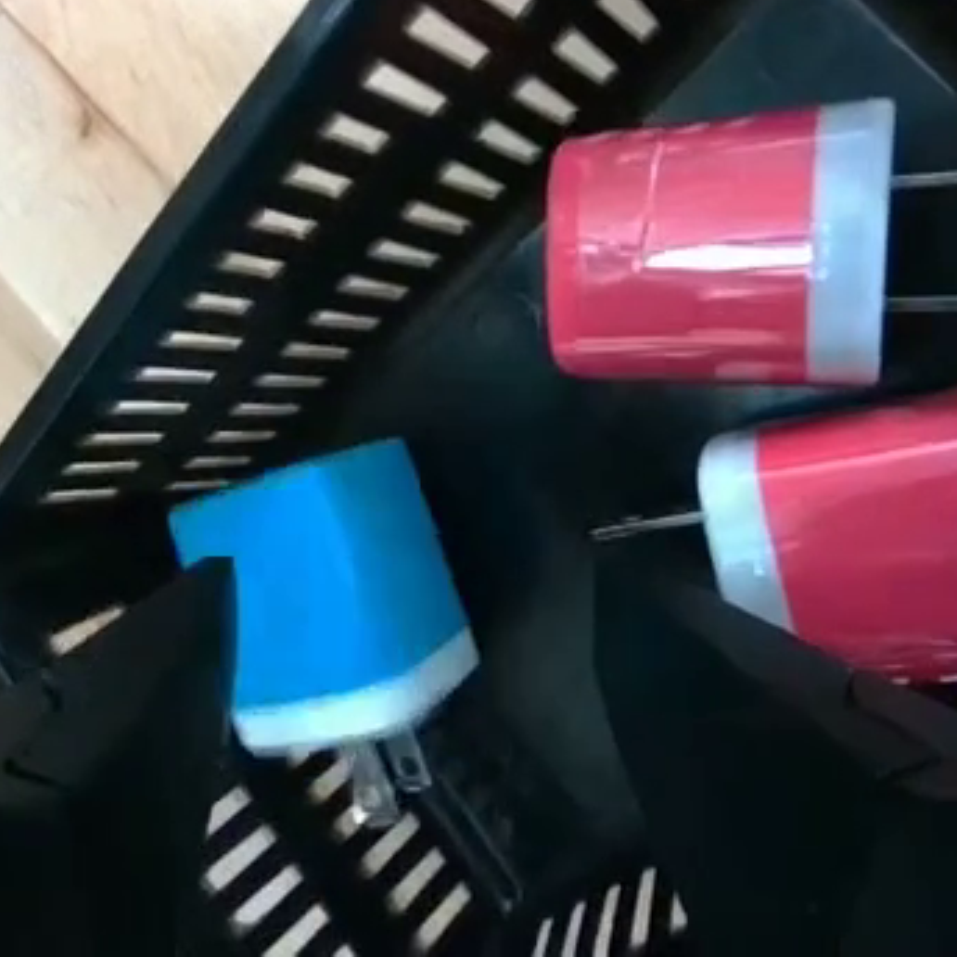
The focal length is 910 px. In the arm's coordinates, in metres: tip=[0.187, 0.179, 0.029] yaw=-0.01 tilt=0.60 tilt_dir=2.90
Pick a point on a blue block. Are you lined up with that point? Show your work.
Blue block: at (318, 602)
Going straight down, the gripper lands at: (562, 519)
Offset right in the image ≈ -0.023 m
Offset up in the image ≈ -0.007 m
Image right, in the arm's axes = (cos(yaw), sin(yaw)) = (cos(-0.01), sin(-0.01)) = (1.000, -0.010)
Image up, in the arm's axes = (-sin(yaw), cos(yaw)) = (0.010, 1.000)
Move = offset right × image right + offset up × image up = -0.023 × (1.000, -0.010) + (-0.007) × (0.010, 1.000) = (-0.023, -0.007) m
Target = tip + move = (0.187, 0.179) + (-0.023, -0.007) = (0.164, 0.172) m
Length of the move = √((-0.023)² + (-0.007)²) = 0.024 m
Lined up (within 0.02 m)? 0.024 ≥ 0.02, so no
